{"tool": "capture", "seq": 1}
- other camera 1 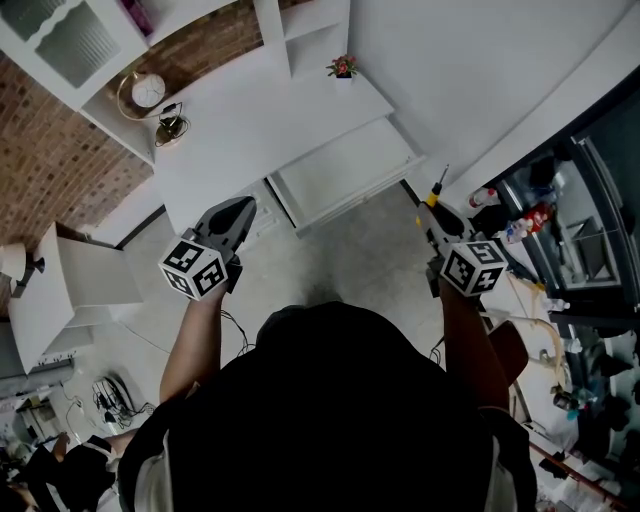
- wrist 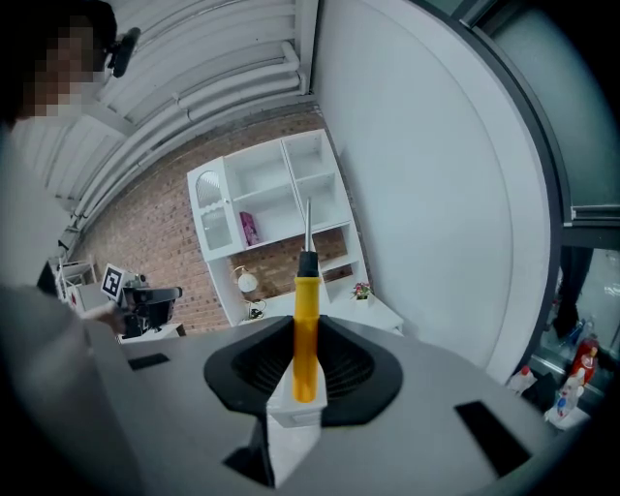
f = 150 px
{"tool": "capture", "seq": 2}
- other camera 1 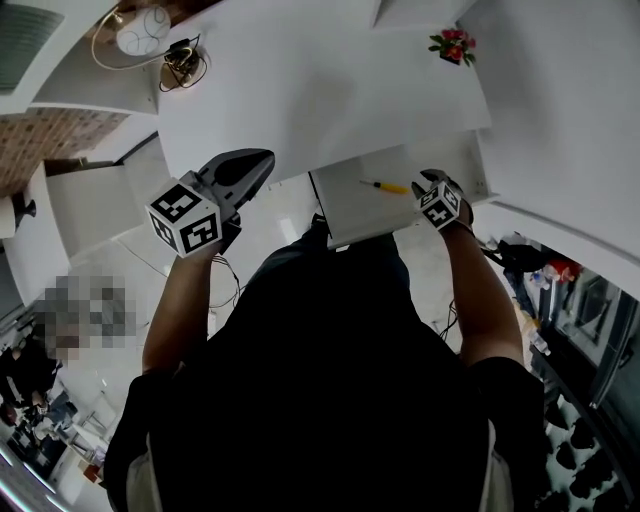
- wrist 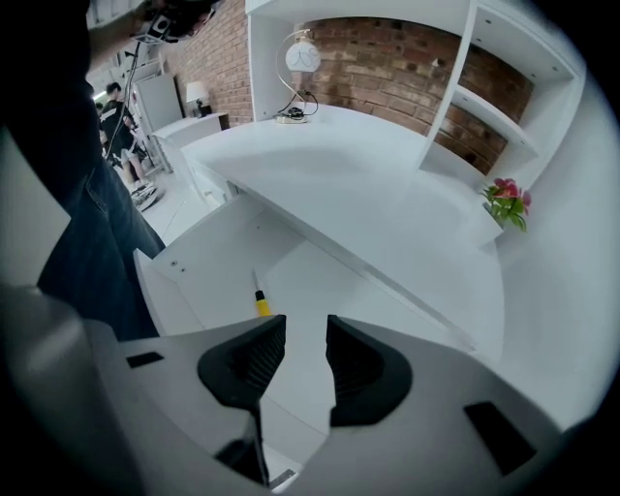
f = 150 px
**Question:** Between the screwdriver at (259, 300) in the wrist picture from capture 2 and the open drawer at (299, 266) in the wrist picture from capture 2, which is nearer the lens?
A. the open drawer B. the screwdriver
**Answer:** B. the screwdriver

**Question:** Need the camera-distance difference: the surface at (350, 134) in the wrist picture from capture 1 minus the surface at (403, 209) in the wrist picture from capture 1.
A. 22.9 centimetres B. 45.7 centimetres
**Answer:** A. 22.9 centimetres

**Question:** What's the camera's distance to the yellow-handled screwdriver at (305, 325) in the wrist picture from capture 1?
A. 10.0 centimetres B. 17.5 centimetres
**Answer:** A. 10.0 centimetres

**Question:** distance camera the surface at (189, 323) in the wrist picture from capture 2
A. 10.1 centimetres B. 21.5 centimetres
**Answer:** B. 21.5 centimetres

